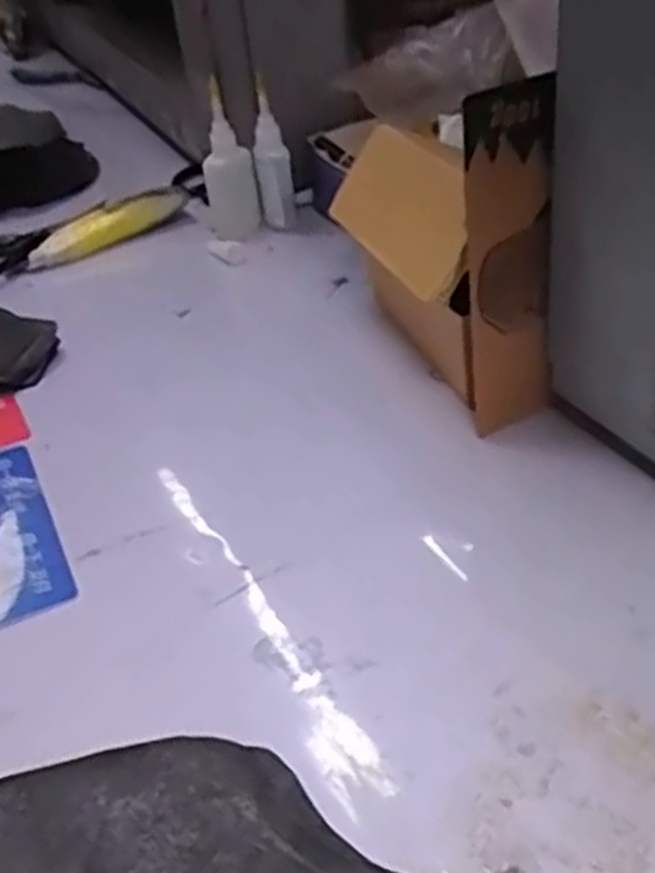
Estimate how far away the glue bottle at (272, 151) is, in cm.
84.7
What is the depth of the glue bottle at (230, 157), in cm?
82.9
